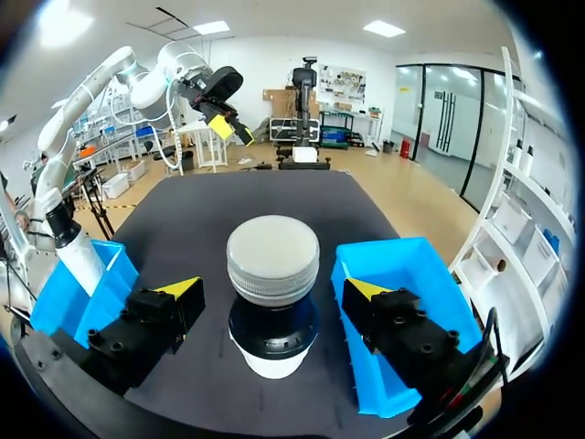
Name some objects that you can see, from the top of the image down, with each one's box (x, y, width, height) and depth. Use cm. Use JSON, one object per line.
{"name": "white table", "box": [176, 121, 52, 52], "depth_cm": 175.7}
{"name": "red fire extinguisher", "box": [399, 139, 11, 19], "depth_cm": 336.7}
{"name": "black trash can", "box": [182, 151, 13, 20], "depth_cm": 240.2}
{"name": "white storage bin", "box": [126, 161, 20, 21], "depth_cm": 227.0}

